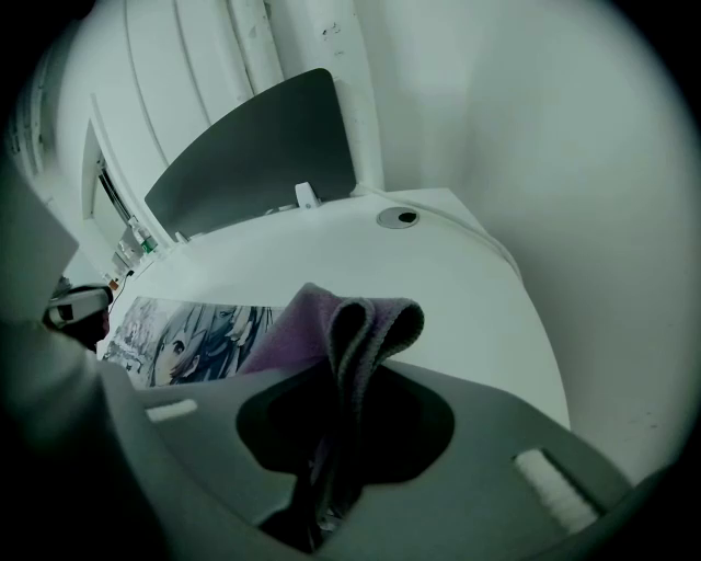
Is the point at (421,184) in excess of 850 mm from the lens? Format: JSON
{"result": false}
Depth-wise, the point at (243,161) or the point at (254,216): which comes first? Format: JSON
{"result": "point at (243,161)"}
The point at (454,334) — depth, in millimetres? Format: JSON
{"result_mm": 112}
What's the distance to the point at (287,182) from the camera position, in millimetres? Format: JSON
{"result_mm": 315}
What distance separates the point at (356,213) from the camera, in millimetres? Format: JSON
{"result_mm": 285}
How far is the point at (334,217) from where the picture was taken, in millimetres? Format: JSON
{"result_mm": 290}
